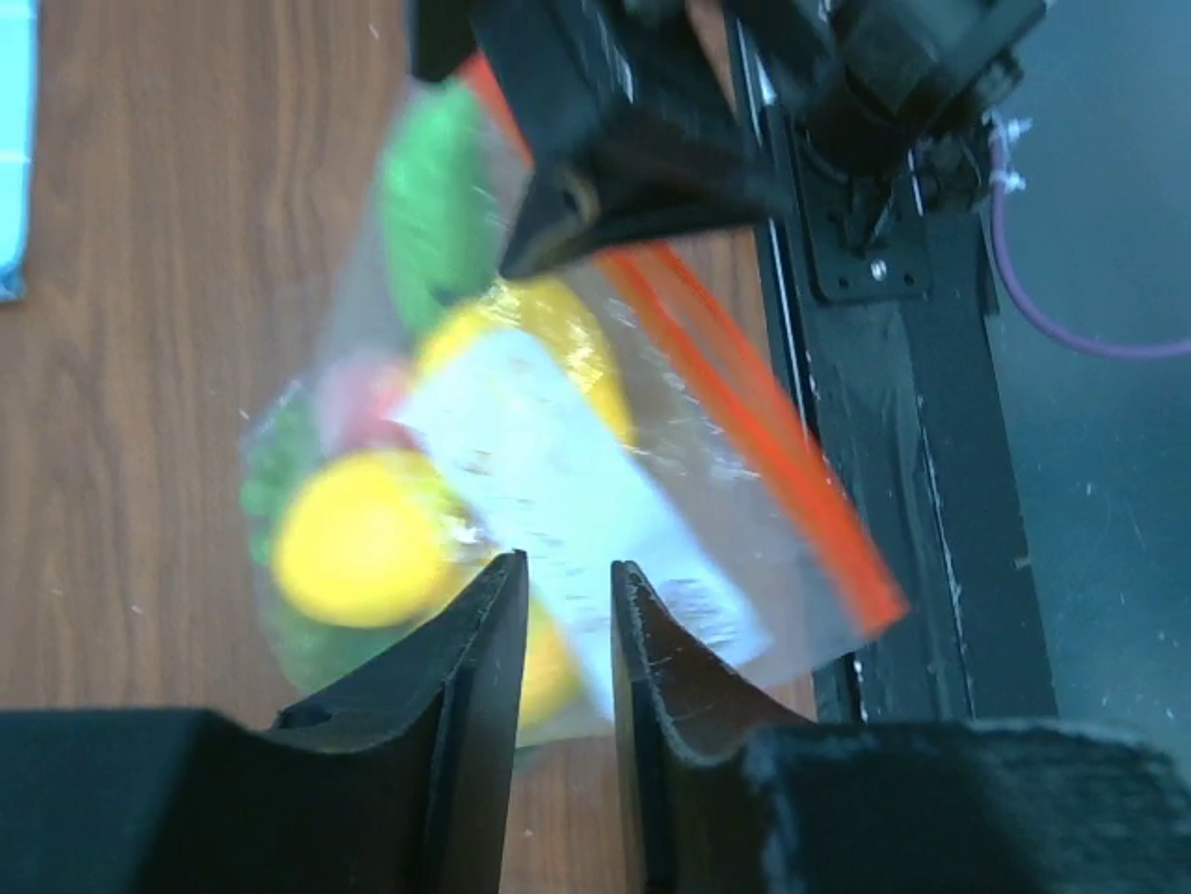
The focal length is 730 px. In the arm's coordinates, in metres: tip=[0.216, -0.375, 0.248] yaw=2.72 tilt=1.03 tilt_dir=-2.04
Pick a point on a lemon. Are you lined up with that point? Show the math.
Lemon: at (365, 550)
Where the gripper would land if lowered vertically: (549, 583)
Gap right in the image ≈ -0.068 m
Gap up in the image ≈ 0.011 m
Image right, in the arm's axes = (cos(yaw), sin(yaw)) = (cos(2.72), sin(2.72)) = (-0.912, 0.409)
Image up, in the arm's axes = (-sin(yaw), cos(yaw)) = (-0.409, -0.912)
Move = gap right × image right + gap up × image up = -0.068 × (-0.912, 0.409) + 0.011 × (-0.409, -0.912) = (0.058, -0.038) m
Goal = tip + move = (0.216, -0.375) + (0.058, -0.038) = (0.274, -0.413) m
Distance to move = √(0.058² + (-0.038)²) = 0.069 m
Lined up (within 0.02 m)? 0.069 ≥ 0.02, so no
